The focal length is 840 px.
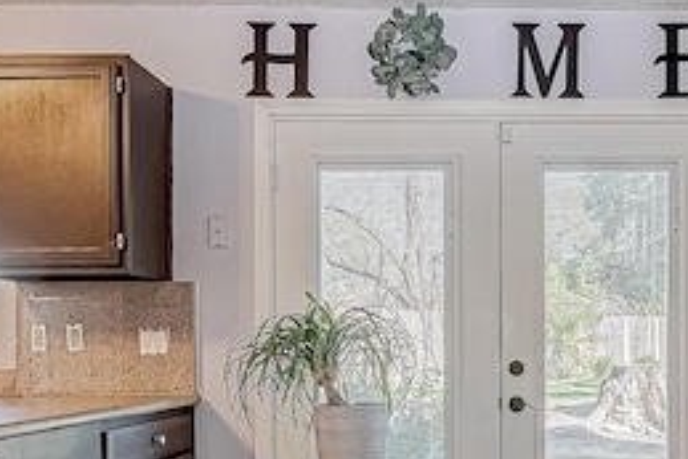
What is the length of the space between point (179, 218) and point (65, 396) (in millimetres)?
805

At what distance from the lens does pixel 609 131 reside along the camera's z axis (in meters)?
3.27

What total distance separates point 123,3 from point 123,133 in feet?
2.45

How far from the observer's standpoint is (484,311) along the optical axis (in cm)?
328

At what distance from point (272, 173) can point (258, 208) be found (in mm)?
147

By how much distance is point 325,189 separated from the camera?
11.3 feet

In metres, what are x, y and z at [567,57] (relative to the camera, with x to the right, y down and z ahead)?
(0.90, -0.69, 3.32)

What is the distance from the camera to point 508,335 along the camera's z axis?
326cm

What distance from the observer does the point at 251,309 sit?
3454 millimetres

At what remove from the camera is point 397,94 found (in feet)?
11.1

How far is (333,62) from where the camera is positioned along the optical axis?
3.49m

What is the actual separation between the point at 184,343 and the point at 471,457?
48.0 inches

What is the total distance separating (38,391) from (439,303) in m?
1.60

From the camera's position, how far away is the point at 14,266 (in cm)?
317

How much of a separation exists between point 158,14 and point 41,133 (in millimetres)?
764

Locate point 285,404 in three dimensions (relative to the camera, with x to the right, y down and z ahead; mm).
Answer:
(-214, 699, 3396)

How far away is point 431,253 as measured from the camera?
3347 millimetres

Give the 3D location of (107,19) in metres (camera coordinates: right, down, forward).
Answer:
(-0.91, -0.83, 3.65)
